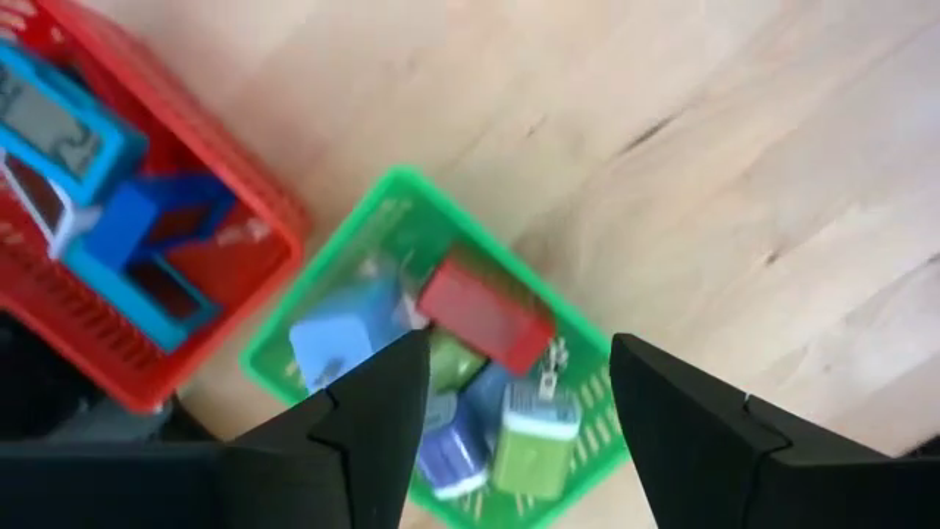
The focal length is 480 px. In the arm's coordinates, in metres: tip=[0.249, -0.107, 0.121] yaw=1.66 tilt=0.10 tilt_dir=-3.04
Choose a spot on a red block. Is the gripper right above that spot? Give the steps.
Red block: at (485, 313)
Spot straight below the gripper: (501, 269)
Offset right in the image ≈ -0.006 m
Offset up in the image ≈ -0.021 m
Image right, in the arm's axes = (cos(yaw), sin(yaw)) = (cos(1.66), sin(1.66)) = (-0.089, 0.996)
Image up, in the arm's axes = (-sin(yaw), cos(yaw)) = (-0.996, -0.089)
Move = offset right × image right + offset up × image up = -0.006 × (-0.089, 0.996) + (-0.021) × (-0.996, -0.089) = (0.021, -0.004) m
New position = tip + move = (0.249, -0.107) + (0.021, -0.004) = (0.270, -0.111) m
Distance to move = √(0.021² + (-0.004)²) = 0.021 m
Lined up (within 0.02 m)? 0.021 ≥ 0.02, so no
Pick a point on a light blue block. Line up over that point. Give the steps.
Light blue block: at (341, 335)
Spot straight below the gripper: (501, 269)
Offset right in the image ≈ -0.056 m
Offset up in the image ≈ -0.016 m
Image right, in the arm's axes = (cos(yaw), sin(yaw)) = (cos(1.66), sin(1.66)) = (-0.089, 0.996)
Image up, in the arm's axes = (-sin(yaw), cos(yaw)) = (-0.996, -0.089)
Move = offset right × image right + offset up × image up = -0.056 × (-0.089, 0.996) + (-0.016) × (-0.996, -0.089) = (0.021, -0.054) m
New position = tip + move = (0.249, -0.107) + (0.021, -0.054) = (0.270, -0.161) m
Distance to move = √(0.021² + (-0.054)²) = 0.058 m
Lined up already (within 0.02 m)? 0.058 ≥ 0.02, so no
